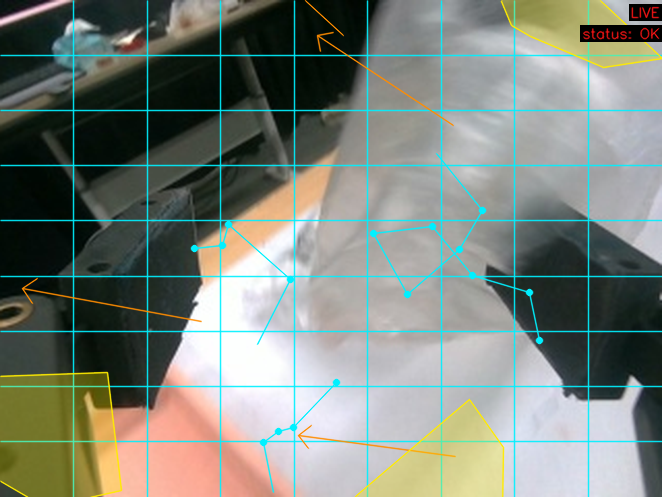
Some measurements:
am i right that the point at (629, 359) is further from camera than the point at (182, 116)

no

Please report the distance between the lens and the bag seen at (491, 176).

9.4 cm

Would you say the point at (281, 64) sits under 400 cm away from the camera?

yes

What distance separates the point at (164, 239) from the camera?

9.1 cm

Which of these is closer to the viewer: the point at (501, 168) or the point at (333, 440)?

the point at (501, 168)

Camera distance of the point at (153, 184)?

163.8 cm

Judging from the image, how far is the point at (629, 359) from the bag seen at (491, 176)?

4.2 cm

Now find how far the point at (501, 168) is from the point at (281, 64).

225.2 cm

